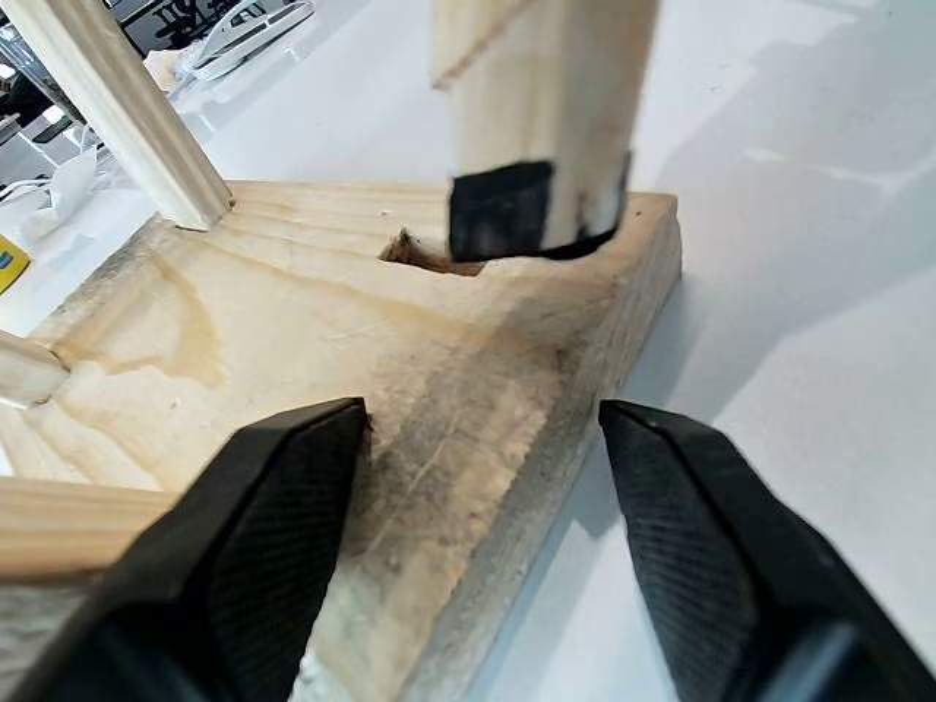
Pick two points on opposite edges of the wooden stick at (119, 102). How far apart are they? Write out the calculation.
Physical size ≈ 3.1 cm
Endpoints: (90, 124), (151, 79)
Size in pixels = √((151 - 90)² + (124 - 79)²) = 76 px
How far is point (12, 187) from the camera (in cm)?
48.5
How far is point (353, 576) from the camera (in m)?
0.08
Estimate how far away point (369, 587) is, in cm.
8.0
